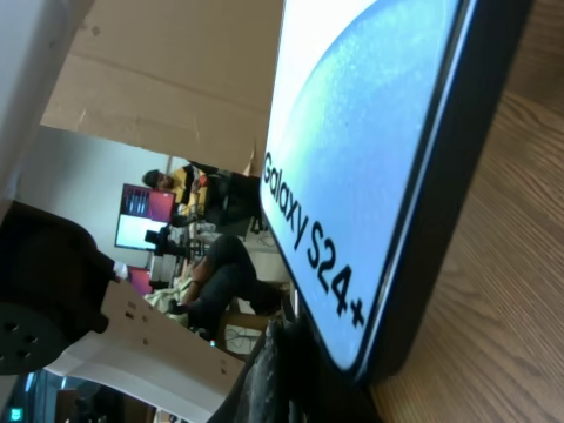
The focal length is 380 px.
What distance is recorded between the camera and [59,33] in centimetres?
18.1

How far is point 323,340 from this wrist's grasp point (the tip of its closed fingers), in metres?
0.03

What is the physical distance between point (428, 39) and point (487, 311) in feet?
1.11

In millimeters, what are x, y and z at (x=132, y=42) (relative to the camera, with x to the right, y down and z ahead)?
(-285, -323, 747)

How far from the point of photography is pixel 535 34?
32.7cm

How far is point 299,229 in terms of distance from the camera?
0.08m

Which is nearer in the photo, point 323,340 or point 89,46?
point 323,340

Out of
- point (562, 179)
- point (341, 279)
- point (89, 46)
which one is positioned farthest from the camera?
point (89, 46)

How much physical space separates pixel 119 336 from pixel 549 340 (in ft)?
1.03

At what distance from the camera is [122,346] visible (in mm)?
284

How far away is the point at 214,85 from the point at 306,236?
78.6 cm

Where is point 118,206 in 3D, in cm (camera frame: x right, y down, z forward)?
(-167.3, -5.5, 403.5)

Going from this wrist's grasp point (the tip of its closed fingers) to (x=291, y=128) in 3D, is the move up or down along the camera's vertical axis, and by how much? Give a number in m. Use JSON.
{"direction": "up", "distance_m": 0.054}

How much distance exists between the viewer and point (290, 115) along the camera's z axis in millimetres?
94

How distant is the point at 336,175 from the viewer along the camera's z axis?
6.5 cm

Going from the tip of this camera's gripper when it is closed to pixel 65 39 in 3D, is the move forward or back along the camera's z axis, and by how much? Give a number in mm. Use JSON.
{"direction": "forward", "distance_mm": 92}

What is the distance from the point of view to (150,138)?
0.84 meters

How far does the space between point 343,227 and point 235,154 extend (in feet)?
2.72

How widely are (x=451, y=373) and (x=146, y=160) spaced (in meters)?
3.97

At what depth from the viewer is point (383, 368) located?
0.05m

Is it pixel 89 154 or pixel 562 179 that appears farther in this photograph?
pixel 89 154

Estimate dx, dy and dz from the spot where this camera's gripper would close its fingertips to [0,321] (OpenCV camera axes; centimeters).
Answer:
(-16.8, 2.9, 13.5)

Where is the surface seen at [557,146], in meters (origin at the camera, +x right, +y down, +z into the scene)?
(0.221, -0.052, 0.288)

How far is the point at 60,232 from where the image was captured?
0.28 metres

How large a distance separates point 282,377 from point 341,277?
23 mm

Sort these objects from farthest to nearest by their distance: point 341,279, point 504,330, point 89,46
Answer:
point 89,46, point 504,330, point 341,279

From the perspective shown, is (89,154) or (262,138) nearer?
(262,138)
